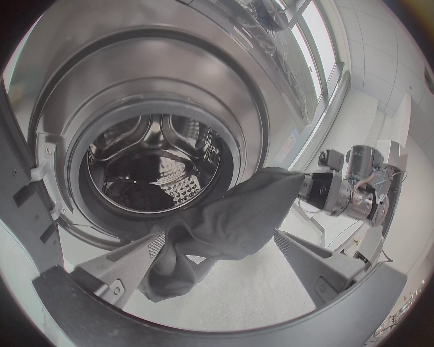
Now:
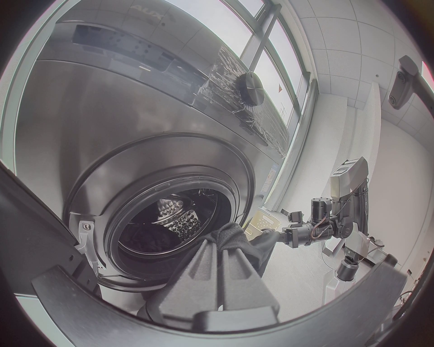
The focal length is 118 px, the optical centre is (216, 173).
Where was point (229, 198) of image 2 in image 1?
[231, 150]
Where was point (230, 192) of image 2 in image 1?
[234, 141]
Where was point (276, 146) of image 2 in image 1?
[302, 102]
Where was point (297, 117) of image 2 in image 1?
[323, 105]
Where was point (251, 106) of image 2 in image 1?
[272, 30]
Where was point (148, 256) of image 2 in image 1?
[131, 213]
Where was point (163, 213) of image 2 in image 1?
[164, 175]
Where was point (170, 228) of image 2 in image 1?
[167, 190]
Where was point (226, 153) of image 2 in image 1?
[234, 80]
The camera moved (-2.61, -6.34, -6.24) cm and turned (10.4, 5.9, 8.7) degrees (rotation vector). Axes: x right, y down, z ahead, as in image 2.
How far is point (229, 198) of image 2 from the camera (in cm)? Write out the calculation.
In image 1: (231, 150)
Lens distortion: small
Without the rotation = (231, 150) rotated by (-10.4, -5.9, -8.7) degrees = (217, 171)
Disparity in y = 171 - 198 = -27 px
Pixels from centre = 171 - 173 = -2 px
Depth = (focal length * move down - pixels from centre * move ahead) / disparity = (118 * (-6.34) - (-2) * (-6.24)) / (-27) = (-748.12 - 12.48) / (-27) = -760.6 / (-27) = 28.2 cm
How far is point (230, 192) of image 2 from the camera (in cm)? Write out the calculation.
In image 1: (234, 141)
Lens distortion: small
Without the rotation = (234, 141) rotated by (-10.4, -5.9, -8.7) degrees = (218, 162)
Disparity in y = 162 - 192 = -30 px
Pixels from centre = 162 - 173 = -11 px
Depth = (focal length * move down - pixels from centre * move ahead) / disparity = (118 * (-6.34) - (-11) * (-6.24)) / (-30) = (-748.12 - 68.64) / (-30) = -816.76 / (-30) = 27.2 cm
